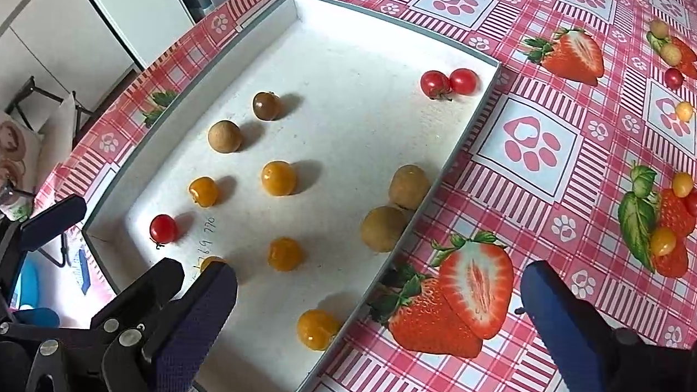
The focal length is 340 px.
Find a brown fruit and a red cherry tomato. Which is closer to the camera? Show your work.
Brown fruit: pixel (408, 187), depth ≈ 20.2 cm
Red cherry tomato: pixel (433, 83), depth ≈ 24.2 cm
Depths: 20.2 < 24.2
Answer: brown fruit
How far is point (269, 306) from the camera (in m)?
0.19
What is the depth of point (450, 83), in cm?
24.7
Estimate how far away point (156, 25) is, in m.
1.00
